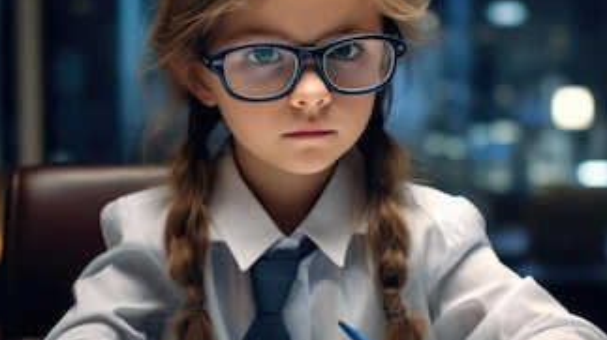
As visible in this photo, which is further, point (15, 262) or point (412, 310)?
point (15, 262)

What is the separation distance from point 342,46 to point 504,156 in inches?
145

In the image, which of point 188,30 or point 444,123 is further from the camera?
point 444,123

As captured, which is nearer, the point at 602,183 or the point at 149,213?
the point at 149,213

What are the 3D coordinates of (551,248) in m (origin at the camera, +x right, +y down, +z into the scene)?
(0.99, 0.31, 4.38)

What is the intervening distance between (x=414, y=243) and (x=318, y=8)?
0.32m

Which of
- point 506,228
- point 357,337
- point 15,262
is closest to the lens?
point 357,337

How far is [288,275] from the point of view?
1.13 metres

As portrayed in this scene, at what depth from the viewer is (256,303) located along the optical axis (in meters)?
1.14

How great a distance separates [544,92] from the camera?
182 inches

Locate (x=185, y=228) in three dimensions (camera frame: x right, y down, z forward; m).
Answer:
(-0.12, 0.06, 1.18)

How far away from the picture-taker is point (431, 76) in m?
4.45

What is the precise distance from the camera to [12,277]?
1427 millimetres

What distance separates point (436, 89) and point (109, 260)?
343cm

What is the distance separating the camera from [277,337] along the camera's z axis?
110 cm

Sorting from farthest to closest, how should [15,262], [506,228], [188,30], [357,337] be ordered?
1. [506,228]
2. [15,262]
3. [188,30]
4. [357,337]

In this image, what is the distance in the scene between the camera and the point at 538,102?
463cm

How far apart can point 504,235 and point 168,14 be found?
3.47 m

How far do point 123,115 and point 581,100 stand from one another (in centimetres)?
189

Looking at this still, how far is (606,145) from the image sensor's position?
15.1 ft

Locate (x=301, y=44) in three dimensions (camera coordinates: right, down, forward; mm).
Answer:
(-1, -114, 1020)

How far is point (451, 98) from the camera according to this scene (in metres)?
4.53

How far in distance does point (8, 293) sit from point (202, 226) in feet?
1.22
